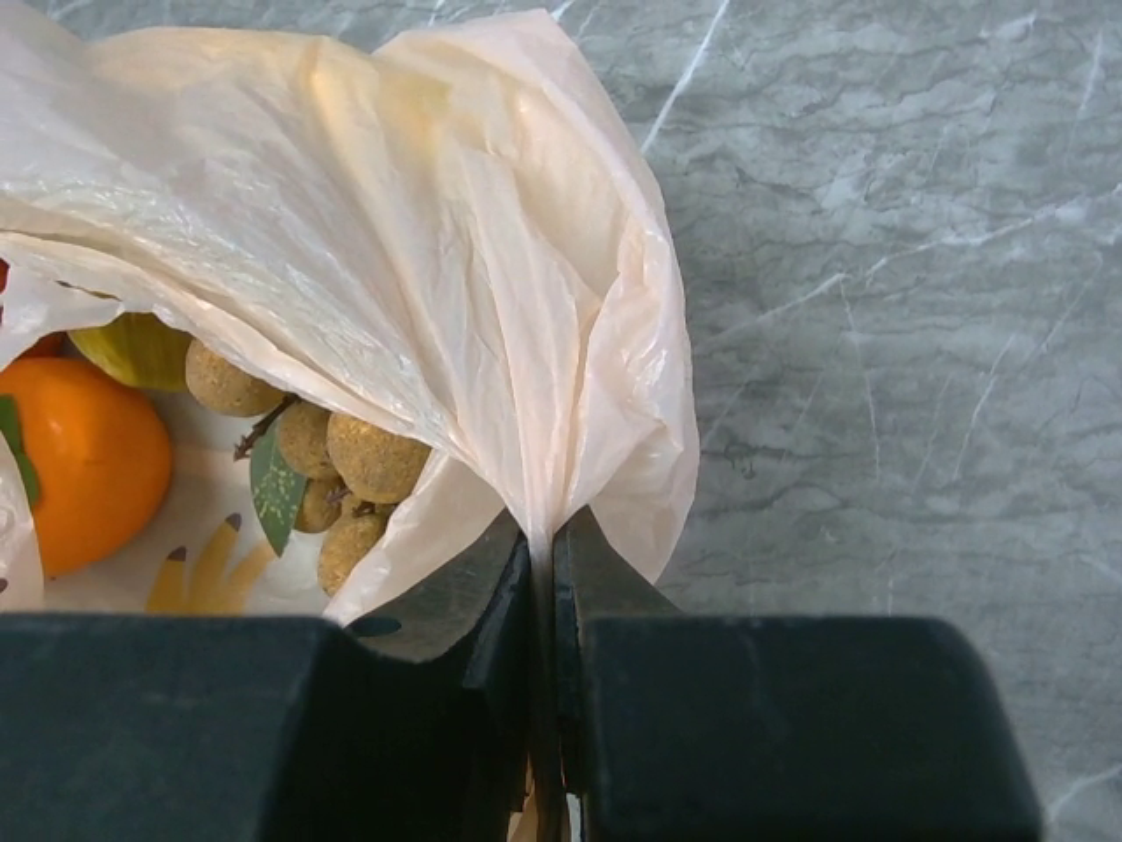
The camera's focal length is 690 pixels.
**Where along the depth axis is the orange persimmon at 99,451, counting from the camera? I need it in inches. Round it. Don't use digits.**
nine inches

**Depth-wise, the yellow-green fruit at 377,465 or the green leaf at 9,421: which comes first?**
the yellow-green fruit

